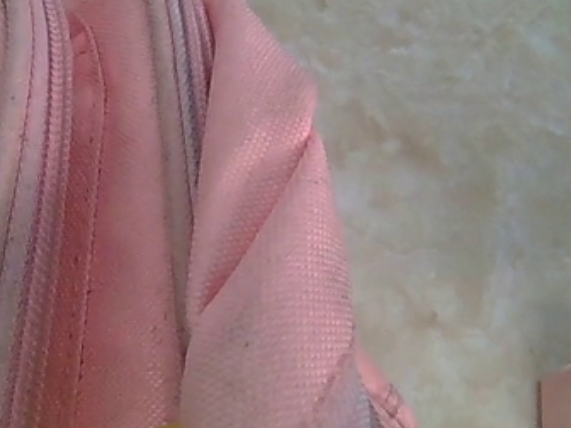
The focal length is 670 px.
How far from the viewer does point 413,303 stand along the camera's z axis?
44.8cm

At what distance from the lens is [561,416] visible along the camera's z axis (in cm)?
42.4

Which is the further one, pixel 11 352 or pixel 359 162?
pixel 359 162

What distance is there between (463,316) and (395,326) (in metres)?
0.056

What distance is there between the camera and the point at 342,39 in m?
0.527

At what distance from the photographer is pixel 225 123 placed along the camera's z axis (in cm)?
9.2

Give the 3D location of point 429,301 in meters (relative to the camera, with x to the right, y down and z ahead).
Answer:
(0.094, 0.058, 0.455)

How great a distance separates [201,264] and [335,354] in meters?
0.021

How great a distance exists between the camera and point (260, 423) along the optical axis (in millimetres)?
63

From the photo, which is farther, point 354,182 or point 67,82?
point 354,182

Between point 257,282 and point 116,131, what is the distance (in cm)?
5.4

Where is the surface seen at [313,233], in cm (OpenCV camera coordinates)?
(0.3, 0.2, 7.7)

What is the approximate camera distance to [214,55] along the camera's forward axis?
0.350 feet

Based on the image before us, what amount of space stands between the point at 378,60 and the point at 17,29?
1.445 feet

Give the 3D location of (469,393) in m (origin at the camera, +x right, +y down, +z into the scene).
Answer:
(0.117, 0.114, 0.437)

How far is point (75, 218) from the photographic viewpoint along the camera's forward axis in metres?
0.112

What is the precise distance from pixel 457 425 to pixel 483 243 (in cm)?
13.7

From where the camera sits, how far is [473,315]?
0.466 metres

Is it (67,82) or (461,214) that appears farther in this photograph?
(461,214)

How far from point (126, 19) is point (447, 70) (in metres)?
0.480

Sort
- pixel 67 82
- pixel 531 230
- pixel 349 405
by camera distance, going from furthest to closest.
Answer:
1. pixel 531 230
2. pixel 67 82
3. pixel 349 405

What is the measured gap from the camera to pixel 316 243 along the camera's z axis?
0.076 metres

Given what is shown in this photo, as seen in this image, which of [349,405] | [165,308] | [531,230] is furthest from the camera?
[531,230]
